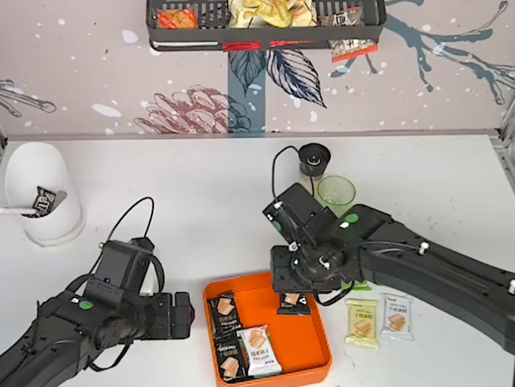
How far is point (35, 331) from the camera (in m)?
0.587
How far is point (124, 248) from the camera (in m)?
0.676
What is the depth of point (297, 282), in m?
0.765
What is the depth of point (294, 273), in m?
0.758
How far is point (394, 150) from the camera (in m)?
1.212
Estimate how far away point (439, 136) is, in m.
1.216
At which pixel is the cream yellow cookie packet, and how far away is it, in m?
(362, 331), 0.914 m
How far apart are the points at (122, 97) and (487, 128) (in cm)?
85.3
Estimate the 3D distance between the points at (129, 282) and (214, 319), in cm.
27.4
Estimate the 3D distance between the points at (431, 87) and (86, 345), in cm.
95.5
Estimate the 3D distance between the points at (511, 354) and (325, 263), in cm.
20.9
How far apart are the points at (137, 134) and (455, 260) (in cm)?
86.7
